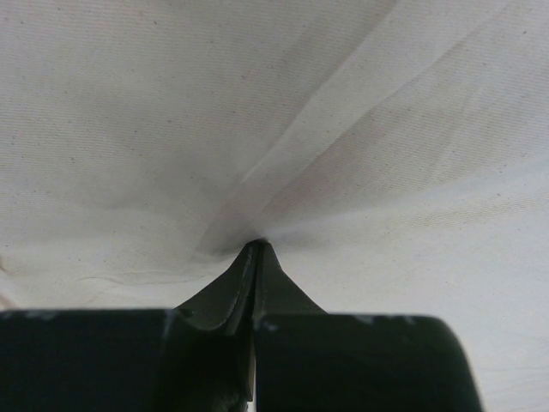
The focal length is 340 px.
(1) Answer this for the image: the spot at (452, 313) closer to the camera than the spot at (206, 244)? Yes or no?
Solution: No
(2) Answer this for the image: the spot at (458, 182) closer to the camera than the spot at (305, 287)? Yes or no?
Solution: Yes
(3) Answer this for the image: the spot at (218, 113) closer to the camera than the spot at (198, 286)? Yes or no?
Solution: Yes
